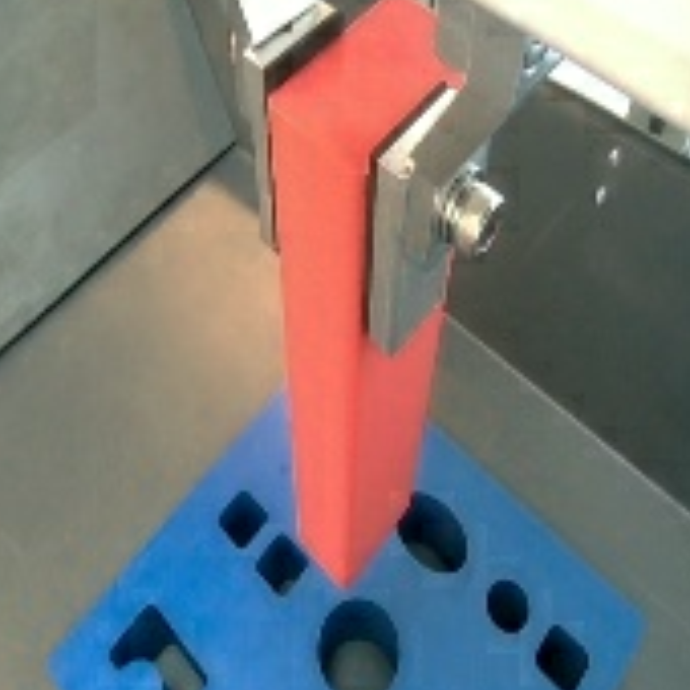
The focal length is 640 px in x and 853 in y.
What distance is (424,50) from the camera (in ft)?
0.435

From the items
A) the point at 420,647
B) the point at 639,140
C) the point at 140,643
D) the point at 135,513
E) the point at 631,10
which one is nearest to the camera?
the point at 631,10

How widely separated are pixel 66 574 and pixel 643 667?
36.3cm

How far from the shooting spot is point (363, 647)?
0.376m

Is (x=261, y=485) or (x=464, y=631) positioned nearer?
(x=464, y=631)

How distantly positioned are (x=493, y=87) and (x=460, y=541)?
29.5 cm

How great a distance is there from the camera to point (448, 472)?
0.381 m

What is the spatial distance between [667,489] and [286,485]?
0.837 feet

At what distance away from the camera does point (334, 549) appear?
0.709ft

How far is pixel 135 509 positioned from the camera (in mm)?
426

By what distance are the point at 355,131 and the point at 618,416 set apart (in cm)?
36.8

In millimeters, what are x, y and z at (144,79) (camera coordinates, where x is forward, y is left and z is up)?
(561, 178, 176)

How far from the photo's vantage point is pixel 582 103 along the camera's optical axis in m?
0.388

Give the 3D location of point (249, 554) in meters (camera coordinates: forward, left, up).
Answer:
(0.356, 0.055, -0.090)

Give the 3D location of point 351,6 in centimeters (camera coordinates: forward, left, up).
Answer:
(46.4, -0.4, 18.2)

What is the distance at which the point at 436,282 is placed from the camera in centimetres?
14.8

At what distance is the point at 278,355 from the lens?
48.8cm

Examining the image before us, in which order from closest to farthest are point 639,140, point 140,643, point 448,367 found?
1. point 140,643
2. point 639,140
3. point 448,367

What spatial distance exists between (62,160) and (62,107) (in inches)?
1.31

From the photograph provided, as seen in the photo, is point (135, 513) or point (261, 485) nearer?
point (261, 485)

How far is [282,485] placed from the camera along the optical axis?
0.379 m

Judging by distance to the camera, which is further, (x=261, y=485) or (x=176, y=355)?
(x=176, y=355)

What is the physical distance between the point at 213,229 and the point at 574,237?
29.8cm
